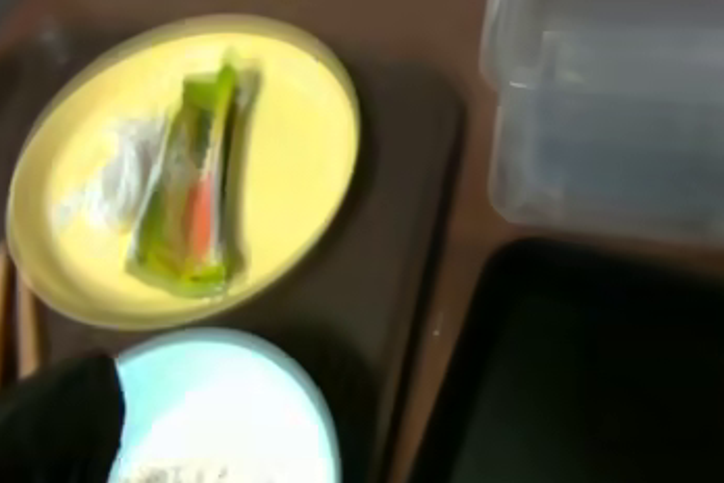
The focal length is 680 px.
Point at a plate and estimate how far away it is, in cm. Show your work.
Position in the image: (300, 132)
Edges: (34, 288), (331, 57)
Size in pixels = sqrt((331 - 34)**2 + (288 - 57)**2) = 376 px
Real size ~ 19.3 cm
Distance = focal length * real size / size in pixels = 680 * 19.3 / 376 = 34.9 cm
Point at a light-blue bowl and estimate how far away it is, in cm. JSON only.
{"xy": [223, 398], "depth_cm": 27.5}
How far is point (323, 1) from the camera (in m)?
0.451
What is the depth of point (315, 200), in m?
0.352
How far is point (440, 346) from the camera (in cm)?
31.2
